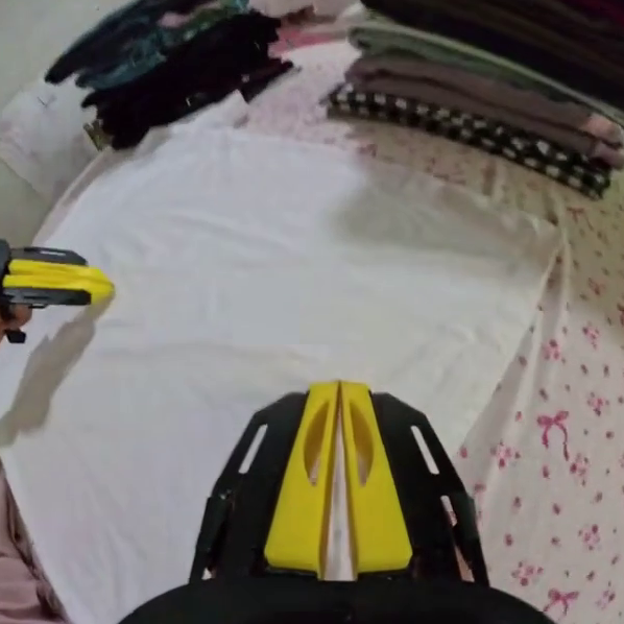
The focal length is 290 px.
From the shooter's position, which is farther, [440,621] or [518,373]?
[518,373]

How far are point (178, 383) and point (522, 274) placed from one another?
246 mm

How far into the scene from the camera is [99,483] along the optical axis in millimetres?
163

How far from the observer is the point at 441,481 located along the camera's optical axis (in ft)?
0.206

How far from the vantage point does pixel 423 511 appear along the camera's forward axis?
0.055m

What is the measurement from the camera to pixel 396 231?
0.209 metres

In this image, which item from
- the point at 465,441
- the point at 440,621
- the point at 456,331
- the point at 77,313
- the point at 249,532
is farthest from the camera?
the point at 77,313

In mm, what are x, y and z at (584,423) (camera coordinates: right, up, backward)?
(157, -53, -112)

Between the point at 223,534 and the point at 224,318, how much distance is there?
16.1 centimetres

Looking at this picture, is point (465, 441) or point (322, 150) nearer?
point (465, 441)

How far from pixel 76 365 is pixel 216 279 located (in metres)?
0.167

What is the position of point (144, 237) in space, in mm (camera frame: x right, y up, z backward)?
(-179, 88, -292)

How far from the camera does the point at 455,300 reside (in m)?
0.170

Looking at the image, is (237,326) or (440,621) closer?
(440,621)

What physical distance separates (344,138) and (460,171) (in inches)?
5.05

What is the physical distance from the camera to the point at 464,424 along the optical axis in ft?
0.431

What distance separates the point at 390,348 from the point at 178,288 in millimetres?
175

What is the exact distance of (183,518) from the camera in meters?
0.138

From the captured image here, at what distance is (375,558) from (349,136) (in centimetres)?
35.2

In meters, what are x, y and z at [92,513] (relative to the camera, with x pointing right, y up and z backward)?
(-0.176, -0.140, -0.152)

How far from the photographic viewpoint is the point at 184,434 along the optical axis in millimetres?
166

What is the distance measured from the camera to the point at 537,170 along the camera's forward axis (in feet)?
0.723

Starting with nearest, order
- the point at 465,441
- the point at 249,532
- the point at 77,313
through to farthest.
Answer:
the point at 249,532, the point at 465,441, the point at 77,313
